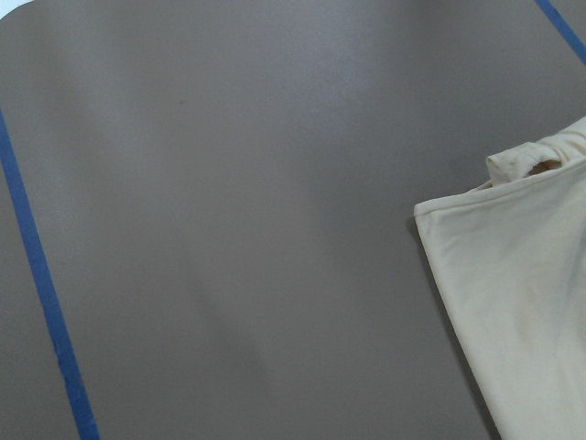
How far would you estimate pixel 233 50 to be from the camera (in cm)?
31.0

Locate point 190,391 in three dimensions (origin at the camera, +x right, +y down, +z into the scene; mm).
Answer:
(-59, 97, 244)

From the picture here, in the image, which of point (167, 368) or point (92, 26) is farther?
point (92, 26)

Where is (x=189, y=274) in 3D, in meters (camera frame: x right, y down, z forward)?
(-0.064, 0.032, 0.263)

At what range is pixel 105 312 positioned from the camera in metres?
0.26

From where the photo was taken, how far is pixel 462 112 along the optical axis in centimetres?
29.5

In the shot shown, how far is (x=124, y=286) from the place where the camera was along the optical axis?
0.26 metres

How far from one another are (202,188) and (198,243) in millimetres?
37

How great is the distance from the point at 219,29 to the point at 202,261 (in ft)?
0.57

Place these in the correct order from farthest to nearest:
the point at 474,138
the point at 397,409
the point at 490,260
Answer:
the point at 474,138 > the point at 490,260 > the point at 397,409

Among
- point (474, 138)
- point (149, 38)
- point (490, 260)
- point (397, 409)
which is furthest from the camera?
point (149, 38)

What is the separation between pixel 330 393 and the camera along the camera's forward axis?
24.3 cm

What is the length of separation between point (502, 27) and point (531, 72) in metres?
0.04

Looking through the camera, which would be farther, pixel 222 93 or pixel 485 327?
pixel 222 93

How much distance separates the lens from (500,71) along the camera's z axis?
1.001 feet

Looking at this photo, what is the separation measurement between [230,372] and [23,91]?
0.799ft

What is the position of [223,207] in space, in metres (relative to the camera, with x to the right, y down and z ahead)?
(-0.045, -0.010, 0.276)

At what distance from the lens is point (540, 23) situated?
31.7cm

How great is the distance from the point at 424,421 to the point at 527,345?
0.249 ft

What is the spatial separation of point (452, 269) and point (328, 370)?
0.10 meters

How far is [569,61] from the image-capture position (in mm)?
307

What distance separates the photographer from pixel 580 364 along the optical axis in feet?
0.81

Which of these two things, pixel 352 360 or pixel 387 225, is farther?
pixel 387 225
